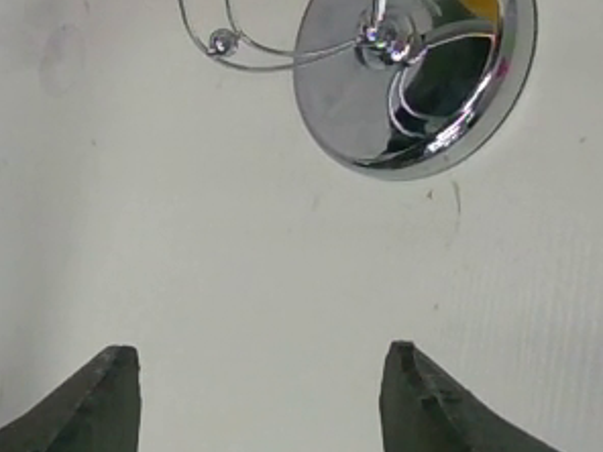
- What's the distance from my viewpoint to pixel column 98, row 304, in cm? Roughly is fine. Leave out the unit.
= 65
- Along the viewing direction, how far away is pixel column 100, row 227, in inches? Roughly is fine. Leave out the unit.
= 26
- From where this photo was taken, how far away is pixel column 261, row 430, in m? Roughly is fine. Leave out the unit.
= 0.53
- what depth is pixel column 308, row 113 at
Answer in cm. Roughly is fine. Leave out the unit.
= 52
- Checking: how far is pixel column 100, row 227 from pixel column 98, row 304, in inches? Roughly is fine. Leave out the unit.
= 2
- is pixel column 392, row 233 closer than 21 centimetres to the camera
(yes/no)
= no
